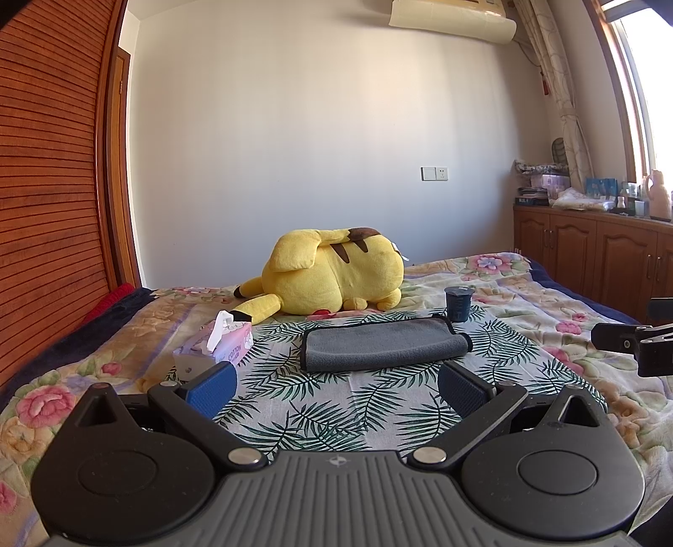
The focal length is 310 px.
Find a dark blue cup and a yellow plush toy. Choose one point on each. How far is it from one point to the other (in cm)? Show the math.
Dark blue cup: at (458, 302), depth ~ 62.9 cm
Yellow plush toy: at (332, 274), depth ~ 80.0 cm
Offset in the image plane ~ 27.8 cm
Depth offset = 80.0 - 62.9 = 17.1 cm
Total distance = sqrt(offset in the image plane**2 + depth offset**2) = sqrt(27.8**2 + 17.1**2) = 32.6 cm
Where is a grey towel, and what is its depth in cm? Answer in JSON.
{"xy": [384, 345], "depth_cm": 53.8}
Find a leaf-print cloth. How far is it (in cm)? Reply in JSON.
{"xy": [319, 407], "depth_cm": 39.7}
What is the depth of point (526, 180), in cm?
168.1
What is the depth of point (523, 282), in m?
0.923
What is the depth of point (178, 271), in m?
1.777
